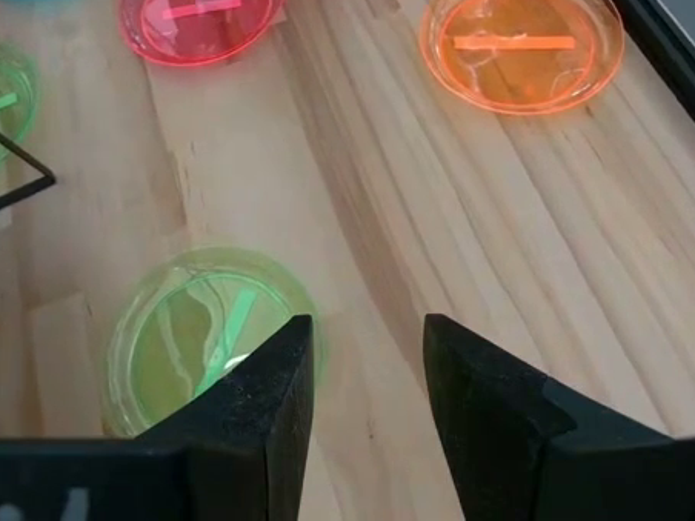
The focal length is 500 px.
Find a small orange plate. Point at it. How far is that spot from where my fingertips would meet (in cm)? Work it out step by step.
Where the fingertips would meet: at (374, 334), depth ≈ 10.9 cm
Small orange plate: at (523, 31), depth ≈ 41.8 cm
Ahead = object depth - fingertip depth = 41.8 - 10.9 = 30.9 cm
Right of the fingertips ≈ 15.5 cm
Down from the fingertips ≈ -20.2 cm
Total distance = √(ahead² + right² + down²) = √(30.9² + 15.5² + (-20.2)²) = 40.0 cm
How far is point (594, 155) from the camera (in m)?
0.373
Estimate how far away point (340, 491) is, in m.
0.313
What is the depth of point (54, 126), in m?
0.436
